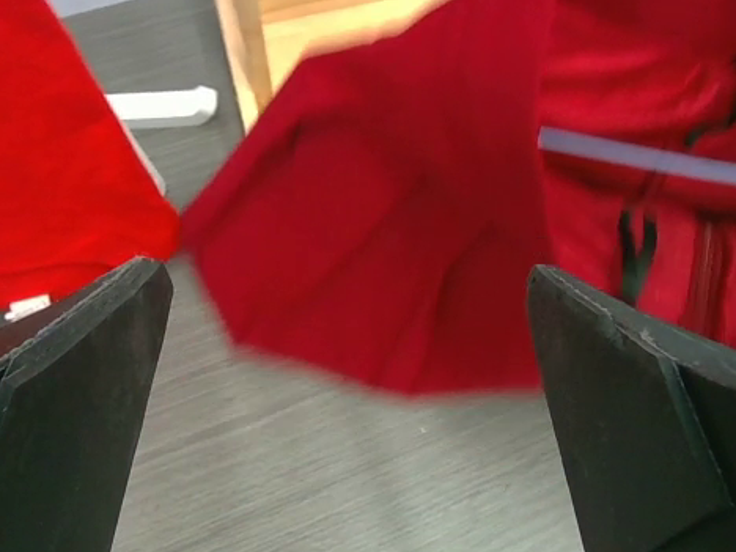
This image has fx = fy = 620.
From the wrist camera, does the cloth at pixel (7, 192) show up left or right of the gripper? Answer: left
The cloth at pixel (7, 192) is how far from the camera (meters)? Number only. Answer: 0.357
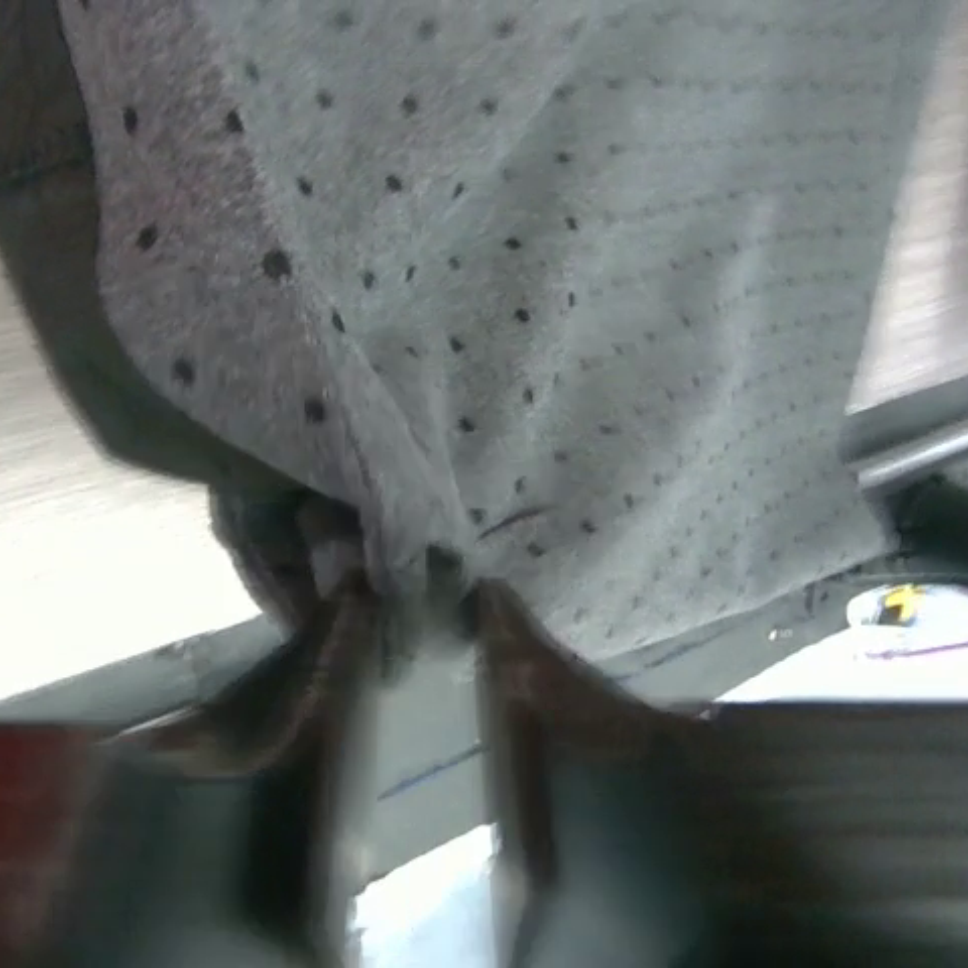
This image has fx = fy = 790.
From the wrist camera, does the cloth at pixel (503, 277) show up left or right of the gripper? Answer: right
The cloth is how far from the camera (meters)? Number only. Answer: 0.257
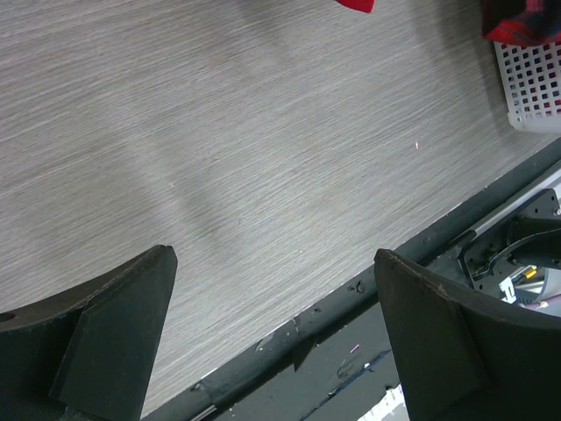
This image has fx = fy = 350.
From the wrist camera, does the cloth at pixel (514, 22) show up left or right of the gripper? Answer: right
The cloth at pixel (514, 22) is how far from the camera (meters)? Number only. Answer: 0.340
